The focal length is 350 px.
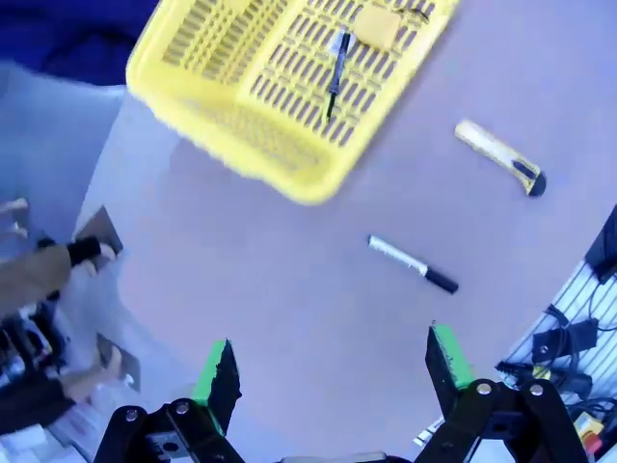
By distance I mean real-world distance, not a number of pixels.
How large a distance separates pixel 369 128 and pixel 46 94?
252.8cm

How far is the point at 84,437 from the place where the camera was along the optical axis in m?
2.083

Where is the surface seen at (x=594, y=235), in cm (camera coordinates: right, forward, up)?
(40.3, 37.1, -0.1)

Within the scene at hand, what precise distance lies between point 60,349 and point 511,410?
2874mm

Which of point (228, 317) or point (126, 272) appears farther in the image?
point (126, 272)

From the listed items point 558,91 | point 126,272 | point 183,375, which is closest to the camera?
point 558,91

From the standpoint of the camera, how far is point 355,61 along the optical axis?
42.0 centimetres

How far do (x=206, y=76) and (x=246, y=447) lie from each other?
1940 mm

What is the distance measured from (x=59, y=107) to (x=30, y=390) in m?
1.685

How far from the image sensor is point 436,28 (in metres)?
0.230

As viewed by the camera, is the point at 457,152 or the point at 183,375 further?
the point at 183,375

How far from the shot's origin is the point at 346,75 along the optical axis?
427mm

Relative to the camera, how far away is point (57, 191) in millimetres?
1828

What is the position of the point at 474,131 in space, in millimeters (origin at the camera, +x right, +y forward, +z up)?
(212, 393, 130)

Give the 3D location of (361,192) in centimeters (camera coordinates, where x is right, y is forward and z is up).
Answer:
(7.1, 45.4, 5.6)

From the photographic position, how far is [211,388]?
0.108 metres

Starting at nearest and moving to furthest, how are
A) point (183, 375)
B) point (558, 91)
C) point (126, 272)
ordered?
point (558, 91)
point (126, 272)
point (183, 375)

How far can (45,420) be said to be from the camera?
3.633 feet

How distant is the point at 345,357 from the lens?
49.9cm

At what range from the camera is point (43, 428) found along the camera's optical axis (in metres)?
1.081

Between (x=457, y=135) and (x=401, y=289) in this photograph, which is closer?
(x=457, y=135)

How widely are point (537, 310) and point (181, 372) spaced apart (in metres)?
1.786

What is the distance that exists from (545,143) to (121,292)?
2.458 ft
